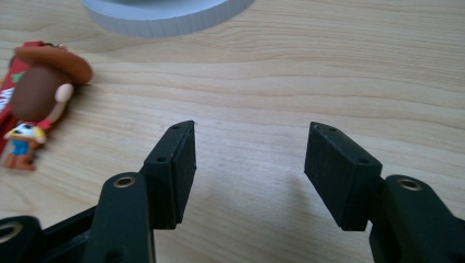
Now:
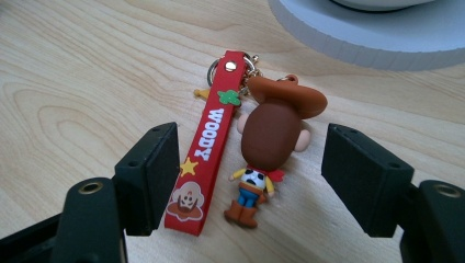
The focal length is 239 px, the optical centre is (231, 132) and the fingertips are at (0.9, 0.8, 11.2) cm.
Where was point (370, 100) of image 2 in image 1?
[149, 59]
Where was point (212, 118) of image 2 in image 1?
[3, 96]
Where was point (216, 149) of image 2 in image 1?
out of view
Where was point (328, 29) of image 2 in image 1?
[113, 13]
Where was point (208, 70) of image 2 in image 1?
[9, 61]
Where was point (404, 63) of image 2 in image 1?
[172, 28]
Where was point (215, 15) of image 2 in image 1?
[34, 20]
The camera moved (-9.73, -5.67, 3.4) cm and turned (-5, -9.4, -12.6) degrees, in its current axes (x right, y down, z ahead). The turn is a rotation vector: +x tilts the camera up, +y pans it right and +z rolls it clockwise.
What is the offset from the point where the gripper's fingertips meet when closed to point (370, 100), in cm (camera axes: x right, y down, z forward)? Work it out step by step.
In image 1: (149, 59)
Lens distortion: small
Corrected for the turn = (149, 59) rotated by (5, 9.4, 12.6) degrees = (208, 27)
Disparity in x = 208 - 370 = -162 px
Pixels from centre = 208 - 231 = -23 px
Depth = (focal length × move right - pixels from centre × move ahead) / disparity = (239 × (-9.73) - (-23) × 3.4) / (-162) = (-2325.47 - (-78.2)) / (-162) = -2247.27 / (-162) = 13.9 cm
Right of the camera = (x - centre x) × depth / focal length = (370 - 231) × 13.9 / 239 = 8.1 cm
Down from the camera = (y - centre y) × depth / focal length = (100 - 132) × 13.9 / 239 = -1.9 cm
From the fingertips = (right, down, depth) - fingertips = (8.1, -1.9, 13.9) - (0.9, 0.8, 11.2) = (7.2, -2.7, 2.7) cm
Would closing now pinch that exact spot? no
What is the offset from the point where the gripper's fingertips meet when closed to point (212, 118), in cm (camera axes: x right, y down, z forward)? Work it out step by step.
In image 1: (3, 96)
Lens distortion: small
Corrected for the turn = (3, 96) rotated by (5, 9.4, 12.6) degrees = (77, 40)
Disparity in x = 77 - 212 = -135 px
Pixels from centre = 77 - 231 = -154 px
Depth = (focal length × move right - pixels from centre × move ahead) / disparity = (239 × (-9.73) - (-154) × 3.4) / (-135) = (-2325.47 - (-523.6)) / (-135) = -1801.87 / (-135) = 13.3 cm
Right of the camera = (x - centre x) × depth / focal length = (212 - 231) × 13.3 / 239 = -1.1 cm
Down from the camera = (y - centre y) × depth / focal length = (118 - 132) × 13.3 / 239 = -0.8 cm
From the fingertips = (right, down, depth) - fingertips = (-1.1, -0.8, 13.3) - (0.9, 0.8, 11.2) = (-2.0, -1.6, 2.1) cm
Would closing now pinch that exact spot? no
